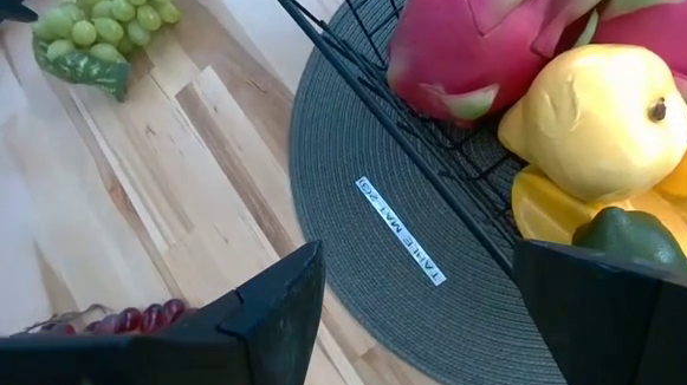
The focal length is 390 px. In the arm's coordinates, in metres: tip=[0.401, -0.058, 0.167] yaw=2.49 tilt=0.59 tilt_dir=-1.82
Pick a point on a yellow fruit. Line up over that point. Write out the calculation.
Yellow fruit: pixel (597, 123)
Going straight down, the gripper lands at: (463, 258)
Gap right in the picture ≈ 0.066 m
Gap up in the picture ≈ 0.058 m
Picture right, in the arm's axes = (cos(yaw), sin(yaw)) = (cos(2.49), sin(2.49)) = (-0.795, 0.606)
Picture up, in the arm's axes = (-sin(yaw), cos(yaw)) = (-0.606, -0.795)
Move = gap right · picture right + gap up · picture up = 0.066 · (-0.795, 0.606) + 0.058 · (-0.606, -0.795) = (-0.088, -0.006) m
Goal = tip + move = (0.401, -0.058) + (-0.088, -0.006) = (0.313, -0.064) m
Length of the move = √((-0.088)² + (-0.006)²) = 0.088 m
Lined up to begin with (within 0.02 m)? 0.088 ≥ 0.02, so no
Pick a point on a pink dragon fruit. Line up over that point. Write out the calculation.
Pink dragon fruit: pixel (485, 27)
Going straight down, the gripper lands at: (463, 258)
Gap right in the picture ≈ 0.021 m
Gap up in the picture ≈ 0.111 m
Picture right, in the arm's axes = (cos(yaw), sin(yaw)) = (cos(2.49), sin(2.49)) = (-0.795, 0.606)
Picture up, in the arm's axes = (-sin(yaw), cos(yaw)) = (-0.606, -0.795)
Move = gap right · picture right + gap up · picture up = 0.021 · (-0.795, 0.606) + 0.111 · (-0.606, -0.795) = (-0.084, -0.076) m
Goal = tip + move = (0.401, -0.058) + (-0.084, -0.076) = (0.317, -0.134) m
Length of the move = √((-0.084)² + (-0.076)²) = 0.113 m
Lined up to begin with (within 0.02 m)? 0.113 ≥ 0.02, so no
